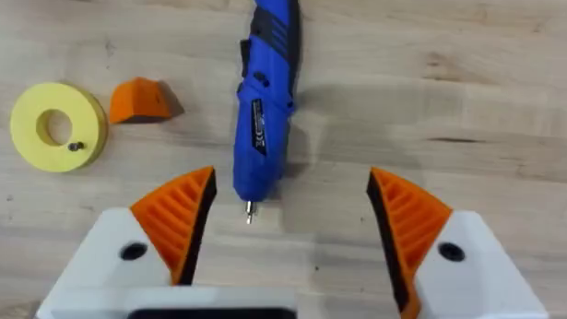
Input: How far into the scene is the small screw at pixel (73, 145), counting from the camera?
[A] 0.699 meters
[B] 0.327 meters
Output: [B] 0.327 meters
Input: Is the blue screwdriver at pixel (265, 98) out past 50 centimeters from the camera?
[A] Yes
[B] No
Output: [B] No
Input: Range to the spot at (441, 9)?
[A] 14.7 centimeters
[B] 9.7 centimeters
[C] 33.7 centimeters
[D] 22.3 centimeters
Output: [C] 33.7 centimeters
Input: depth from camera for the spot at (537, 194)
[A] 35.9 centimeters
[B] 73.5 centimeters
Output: [A] 35.9 centimeters
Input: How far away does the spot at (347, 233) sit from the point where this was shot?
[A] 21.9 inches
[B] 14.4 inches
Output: [B] 14.4 inches
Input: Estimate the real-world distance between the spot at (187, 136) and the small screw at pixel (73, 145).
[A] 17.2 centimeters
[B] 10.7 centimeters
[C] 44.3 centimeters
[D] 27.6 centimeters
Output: [B] 10.7 centimeters
